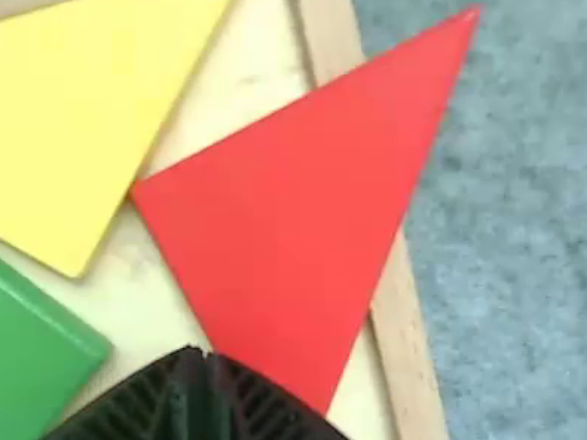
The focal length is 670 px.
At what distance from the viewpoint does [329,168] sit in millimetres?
122

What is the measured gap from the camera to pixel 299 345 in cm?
13.0

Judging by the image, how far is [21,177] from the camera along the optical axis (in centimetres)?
12.1

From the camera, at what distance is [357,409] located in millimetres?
139

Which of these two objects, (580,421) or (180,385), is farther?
(580,421)

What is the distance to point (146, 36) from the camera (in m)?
0.119

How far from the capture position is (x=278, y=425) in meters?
0.103

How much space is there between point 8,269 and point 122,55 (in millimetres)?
47

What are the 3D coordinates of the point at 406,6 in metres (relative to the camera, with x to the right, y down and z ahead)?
(0.021, -0.040, 0.129)

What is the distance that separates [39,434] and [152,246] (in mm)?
44

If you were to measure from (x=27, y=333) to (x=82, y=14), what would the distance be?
0.198 ft

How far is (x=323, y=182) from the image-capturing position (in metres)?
0.123

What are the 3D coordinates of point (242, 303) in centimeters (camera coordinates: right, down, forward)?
(-1.0, 1.6, 12.8)

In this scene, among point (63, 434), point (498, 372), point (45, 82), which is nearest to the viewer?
point (63, 434)

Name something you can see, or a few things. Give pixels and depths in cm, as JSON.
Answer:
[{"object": "yellow triangle", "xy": [14, 109], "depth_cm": 12.0}, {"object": "red triangle", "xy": [296, 232], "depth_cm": 12.5}]

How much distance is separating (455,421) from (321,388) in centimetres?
3.2

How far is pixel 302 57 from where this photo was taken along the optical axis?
0.127 m
